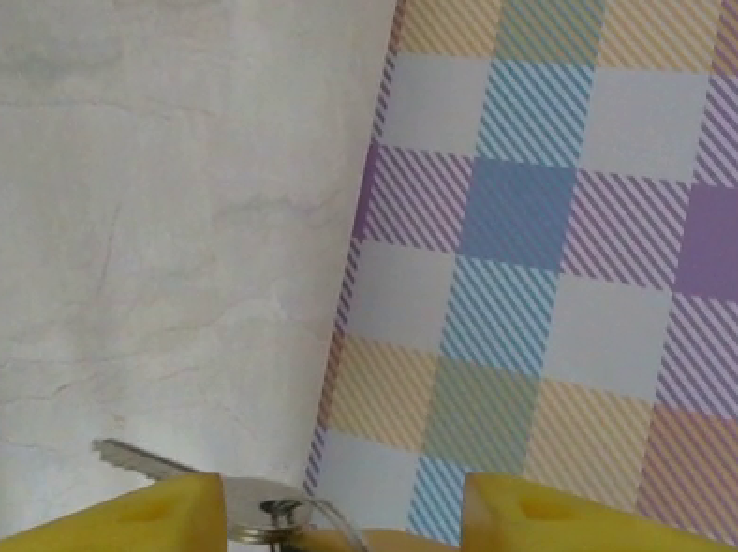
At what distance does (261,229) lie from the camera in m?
0.466

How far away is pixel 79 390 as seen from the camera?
1.099 feet

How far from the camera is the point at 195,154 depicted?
384 millimetres

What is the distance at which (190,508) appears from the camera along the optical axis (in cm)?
7.9

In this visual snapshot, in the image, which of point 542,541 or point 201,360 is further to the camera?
point 201,360

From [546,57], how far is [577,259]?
0.176 m

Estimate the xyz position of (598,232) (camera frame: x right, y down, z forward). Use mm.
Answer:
(187, -36, 609)

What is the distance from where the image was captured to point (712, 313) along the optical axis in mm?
579

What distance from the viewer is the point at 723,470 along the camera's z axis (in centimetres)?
57.4

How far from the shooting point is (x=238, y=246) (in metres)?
0.445

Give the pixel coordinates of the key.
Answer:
(253, 502)

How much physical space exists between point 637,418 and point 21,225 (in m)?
0.486

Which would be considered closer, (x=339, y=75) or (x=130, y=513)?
(x=130, y=513)

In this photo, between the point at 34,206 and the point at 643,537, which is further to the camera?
the point at 34,206

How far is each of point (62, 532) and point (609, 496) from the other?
0.590 metres

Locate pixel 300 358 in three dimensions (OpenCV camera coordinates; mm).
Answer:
(-52, 62, 561)

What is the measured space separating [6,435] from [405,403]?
40.4cm

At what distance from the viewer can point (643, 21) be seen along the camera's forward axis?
0.602m
